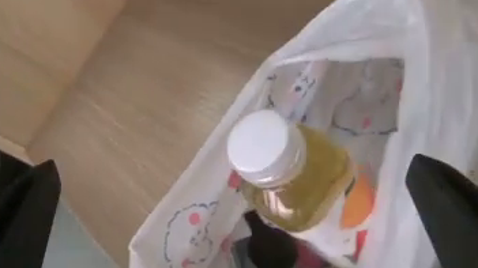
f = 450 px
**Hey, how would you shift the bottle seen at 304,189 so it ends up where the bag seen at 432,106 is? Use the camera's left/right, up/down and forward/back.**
Right 3.6 inches; up 2.1 inches; forward 1.1 inches.

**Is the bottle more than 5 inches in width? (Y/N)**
N.

